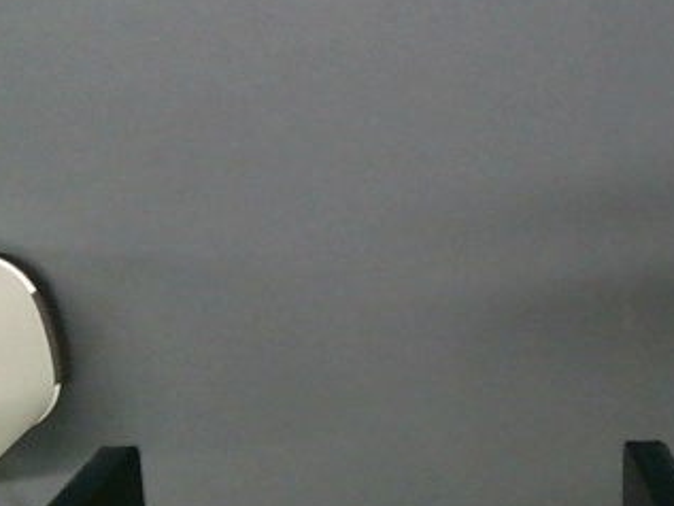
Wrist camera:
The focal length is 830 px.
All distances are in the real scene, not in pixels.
distance the point at [45, 311] to the point at [649, 41]	452 millimetres
the point at [328, 94] distance from lens	545 millimetres
camera depth of the point at [619, 120]	519 millimetres
the point at [411, 194] depth (from camera)	556 millimetres
